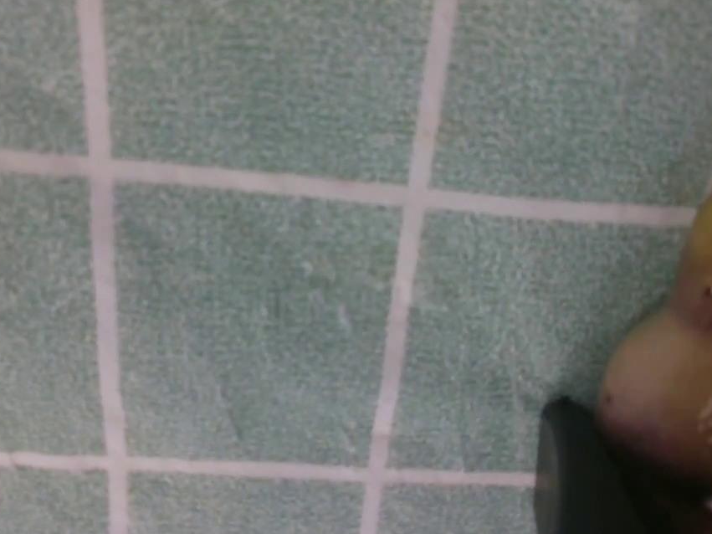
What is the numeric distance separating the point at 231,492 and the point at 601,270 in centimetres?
6.7

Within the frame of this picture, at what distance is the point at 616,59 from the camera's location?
94 mm

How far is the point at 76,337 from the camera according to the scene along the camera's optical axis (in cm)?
10.8

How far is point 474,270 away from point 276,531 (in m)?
0.056

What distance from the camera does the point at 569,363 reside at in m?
0.115

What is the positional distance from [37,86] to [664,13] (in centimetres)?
7.6

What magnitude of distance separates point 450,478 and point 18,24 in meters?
0.090

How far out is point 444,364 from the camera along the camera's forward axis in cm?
11.4

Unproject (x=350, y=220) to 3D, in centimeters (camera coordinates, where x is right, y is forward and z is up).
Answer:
(-0.1, 10.2, 0.6)

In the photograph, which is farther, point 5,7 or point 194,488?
point 194,488

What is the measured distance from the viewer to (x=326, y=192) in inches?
3.95

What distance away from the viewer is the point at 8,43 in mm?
90

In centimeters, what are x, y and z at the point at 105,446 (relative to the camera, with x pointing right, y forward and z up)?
(-3.8, 11.6, -2.7)

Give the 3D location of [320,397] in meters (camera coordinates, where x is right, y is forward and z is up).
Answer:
(-0.005, 0.115, -0.020)

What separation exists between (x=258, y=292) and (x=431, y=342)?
0.026m

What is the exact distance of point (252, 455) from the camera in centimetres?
11.9

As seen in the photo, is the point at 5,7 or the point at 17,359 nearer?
the point at 5,7

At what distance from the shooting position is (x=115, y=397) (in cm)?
11.3

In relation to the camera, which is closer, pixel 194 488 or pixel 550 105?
pixel 550 105

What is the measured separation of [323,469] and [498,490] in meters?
0.030

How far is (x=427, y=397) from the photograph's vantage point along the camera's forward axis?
11.6 centimetres
